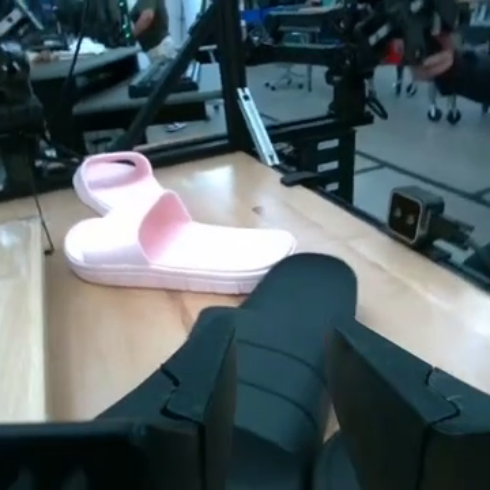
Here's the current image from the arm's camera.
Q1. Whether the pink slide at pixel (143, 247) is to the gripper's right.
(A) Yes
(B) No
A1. (B)

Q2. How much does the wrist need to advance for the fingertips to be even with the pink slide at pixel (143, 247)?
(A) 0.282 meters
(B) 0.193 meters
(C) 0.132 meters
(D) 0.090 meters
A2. (A)

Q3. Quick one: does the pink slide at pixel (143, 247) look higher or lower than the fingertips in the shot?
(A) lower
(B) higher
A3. (B)

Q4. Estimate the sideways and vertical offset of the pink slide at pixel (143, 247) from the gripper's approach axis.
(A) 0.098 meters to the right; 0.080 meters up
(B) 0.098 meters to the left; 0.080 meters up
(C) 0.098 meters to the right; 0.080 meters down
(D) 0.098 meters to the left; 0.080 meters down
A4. (D)

